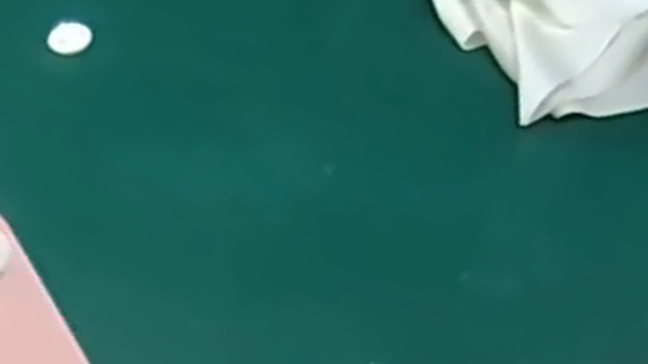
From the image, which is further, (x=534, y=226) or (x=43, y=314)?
(x=534, y=226)

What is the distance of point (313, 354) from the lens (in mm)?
402

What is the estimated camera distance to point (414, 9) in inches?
20.79

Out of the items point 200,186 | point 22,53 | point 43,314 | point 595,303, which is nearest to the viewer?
point 43,314

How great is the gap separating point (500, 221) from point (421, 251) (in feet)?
0.124

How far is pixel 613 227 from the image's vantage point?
43.8 cm

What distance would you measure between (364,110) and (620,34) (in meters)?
0.131

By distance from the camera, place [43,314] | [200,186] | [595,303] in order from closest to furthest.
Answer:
[43,314], [595,303], [200,186]

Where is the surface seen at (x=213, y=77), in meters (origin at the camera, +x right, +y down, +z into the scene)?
(-0.052, -0.049, 0.505)

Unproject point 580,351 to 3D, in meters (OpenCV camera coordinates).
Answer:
(0.098, 0.065, 0.394)

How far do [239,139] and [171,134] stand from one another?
30 mm

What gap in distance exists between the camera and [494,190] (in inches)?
17.90

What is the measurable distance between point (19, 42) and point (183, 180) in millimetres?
121

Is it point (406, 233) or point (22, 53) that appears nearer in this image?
point (406, 233)

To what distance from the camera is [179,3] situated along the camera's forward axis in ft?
1.756

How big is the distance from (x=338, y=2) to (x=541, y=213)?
0.161m

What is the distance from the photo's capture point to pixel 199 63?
508 millimetres

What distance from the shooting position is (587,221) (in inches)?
17.32

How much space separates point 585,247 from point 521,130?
68 mm

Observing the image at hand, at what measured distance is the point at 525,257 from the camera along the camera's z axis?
0.429 meters

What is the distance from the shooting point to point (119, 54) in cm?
51.6

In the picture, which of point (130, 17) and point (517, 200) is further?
point (130, 17)

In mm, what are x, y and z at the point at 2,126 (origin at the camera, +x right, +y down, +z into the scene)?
(-143, -25, 483)
